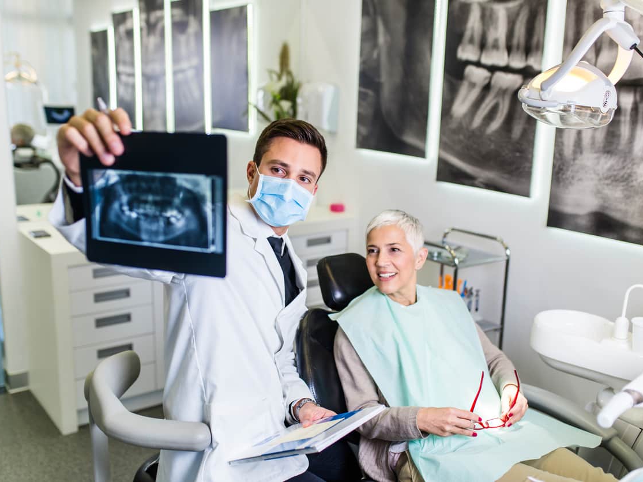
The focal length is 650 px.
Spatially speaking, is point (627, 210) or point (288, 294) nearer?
point (288, 294)

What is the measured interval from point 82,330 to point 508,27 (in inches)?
89.0

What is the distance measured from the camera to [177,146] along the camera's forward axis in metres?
0.93

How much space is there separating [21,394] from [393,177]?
221 cm

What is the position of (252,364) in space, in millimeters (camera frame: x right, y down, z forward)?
(-165, 296, 1567)

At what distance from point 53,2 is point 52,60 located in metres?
0.28

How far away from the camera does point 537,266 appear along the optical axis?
279 cm

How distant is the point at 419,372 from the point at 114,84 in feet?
7.52

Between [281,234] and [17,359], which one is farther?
[17,359]

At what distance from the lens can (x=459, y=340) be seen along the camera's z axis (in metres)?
2.03

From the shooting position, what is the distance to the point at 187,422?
149cm

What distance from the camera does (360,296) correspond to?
78.9 inches

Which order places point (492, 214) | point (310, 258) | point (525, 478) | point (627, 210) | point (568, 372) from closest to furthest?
1. point (525, 478)
2. point (568, 372)
3. point (627, 210)
4. point (492, 214)
5. point (310, 258)

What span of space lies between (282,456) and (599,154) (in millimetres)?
1775

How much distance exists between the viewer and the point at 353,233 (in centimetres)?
368

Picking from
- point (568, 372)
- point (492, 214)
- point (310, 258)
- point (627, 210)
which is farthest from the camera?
point (310, 258)

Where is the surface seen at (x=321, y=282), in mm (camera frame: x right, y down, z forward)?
(0, 130, 2055)

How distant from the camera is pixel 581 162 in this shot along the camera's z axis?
2.55 metres

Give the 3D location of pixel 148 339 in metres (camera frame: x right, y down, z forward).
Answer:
(-0.82, 0.47, 3.09)

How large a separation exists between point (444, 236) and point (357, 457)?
135 centimetres

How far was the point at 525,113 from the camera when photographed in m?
2.71

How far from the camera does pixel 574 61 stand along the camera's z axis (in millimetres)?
1411

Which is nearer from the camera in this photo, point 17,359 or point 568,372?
point 568,372
